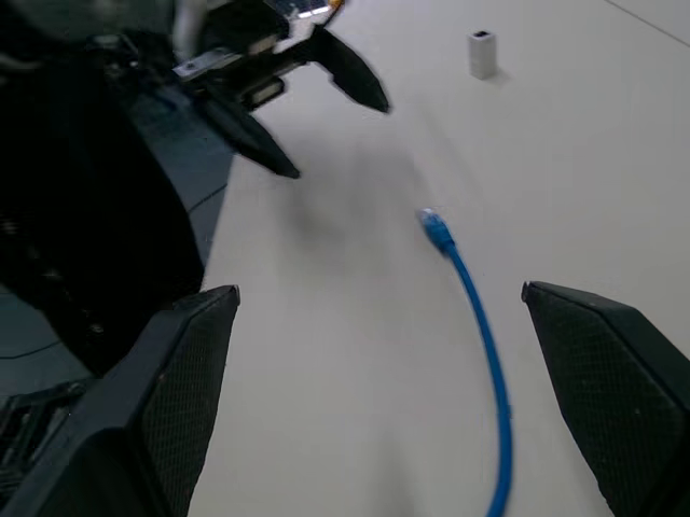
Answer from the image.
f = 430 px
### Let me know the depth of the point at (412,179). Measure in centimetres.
About 28.7 centimetres

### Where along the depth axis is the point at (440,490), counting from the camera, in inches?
About 6.4 inches

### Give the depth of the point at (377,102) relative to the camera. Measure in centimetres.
About 26.1 centimetres

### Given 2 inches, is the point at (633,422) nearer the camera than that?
No

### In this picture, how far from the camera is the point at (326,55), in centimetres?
About 27.0 centimetres

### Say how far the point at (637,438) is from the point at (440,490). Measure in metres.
About 0.117 metres

